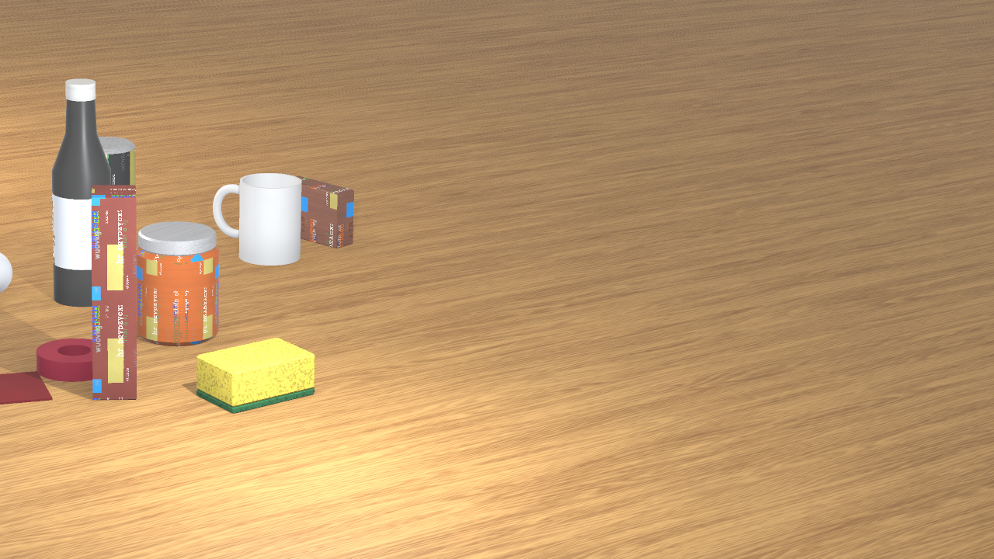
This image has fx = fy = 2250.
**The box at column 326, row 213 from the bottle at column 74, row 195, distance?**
I'd say 0.36 metres.

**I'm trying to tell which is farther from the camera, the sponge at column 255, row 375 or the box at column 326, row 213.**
The farther one is the box.

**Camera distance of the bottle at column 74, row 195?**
It's roughly 2.29 metres from the lens.

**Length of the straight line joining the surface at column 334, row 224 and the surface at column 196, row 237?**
About 0.38 metres apart.

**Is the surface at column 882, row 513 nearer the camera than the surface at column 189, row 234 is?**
yes

